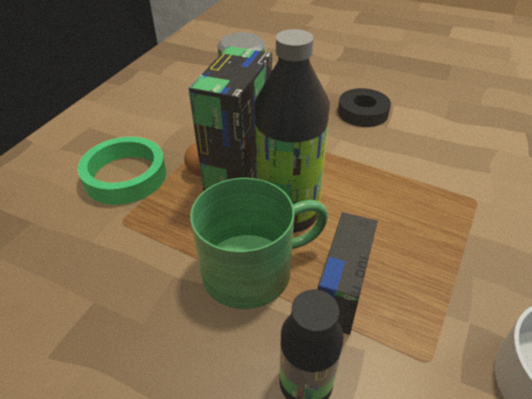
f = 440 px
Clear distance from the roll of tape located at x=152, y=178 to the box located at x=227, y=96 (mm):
63
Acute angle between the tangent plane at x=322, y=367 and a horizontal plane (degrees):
89
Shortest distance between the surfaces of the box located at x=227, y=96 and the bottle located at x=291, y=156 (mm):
8
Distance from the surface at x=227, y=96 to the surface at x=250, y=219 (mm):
123
